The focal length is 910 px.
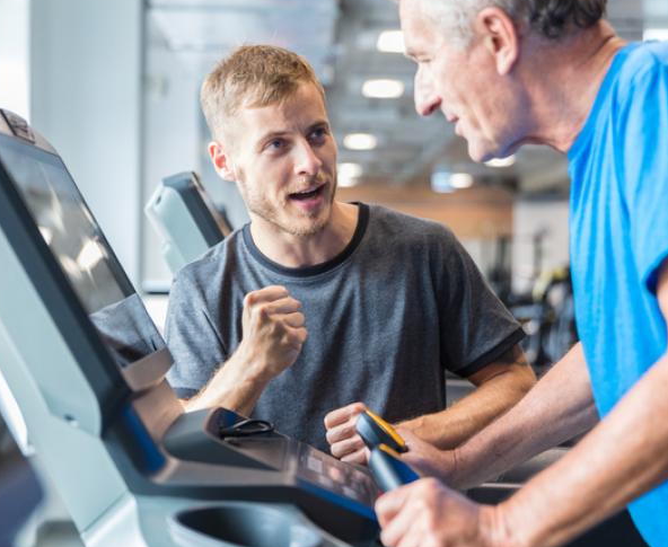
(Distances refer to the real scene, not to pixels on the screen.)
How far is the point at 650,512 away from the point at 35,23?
3.74 meters

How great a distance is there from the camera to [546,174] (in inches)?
736

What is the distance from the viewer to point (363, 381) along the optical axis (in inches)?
63.4

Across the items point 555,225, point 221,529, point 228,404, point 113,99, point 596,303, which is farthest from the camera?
point 555,225

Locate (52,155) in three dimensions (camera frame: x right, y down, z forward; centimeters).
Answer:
(-34, -14, 109)

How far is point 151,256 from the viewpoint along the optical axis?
6356 millimetres

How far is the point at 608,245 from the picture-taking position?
101 centimetres

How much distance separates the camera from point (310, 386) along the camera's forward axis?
1.61 m

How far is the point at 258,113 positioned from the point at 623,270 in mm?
818

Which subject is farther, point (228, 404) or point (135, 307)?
point (228, 404)

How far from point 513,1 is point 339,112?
9.96 meters

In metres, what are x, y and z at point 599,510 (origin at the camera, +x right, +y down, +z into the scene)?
(0.24, 0.21, 0.82)

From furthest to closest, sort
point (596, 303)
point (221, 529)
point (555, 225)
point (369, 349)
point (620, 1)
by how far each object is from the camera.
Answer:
1. point (555, 225)
2. point (620, 1)
3. point (369, 349)
4. point (596, 303)
5. point (221, 529)

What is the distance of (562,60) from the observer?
40.8 inches

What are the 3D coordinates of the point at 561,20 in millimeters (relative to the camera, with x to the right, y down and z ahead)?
(252, -280, 1014)

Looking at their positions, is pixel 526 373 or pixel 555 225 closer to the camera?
pixel 526 373

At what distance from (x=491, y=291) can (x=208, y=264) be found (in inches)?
20.9

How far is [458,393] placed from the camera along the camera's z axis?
8.31 feet

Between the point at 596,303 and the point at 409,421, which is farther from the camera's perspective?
the point at 409,421

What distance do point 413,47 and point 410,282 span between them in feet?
2.08

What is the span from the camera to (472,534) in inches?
32.6

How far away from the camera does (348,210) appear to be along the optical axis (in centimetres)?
174

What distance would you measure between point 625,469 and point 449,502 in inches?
6.3
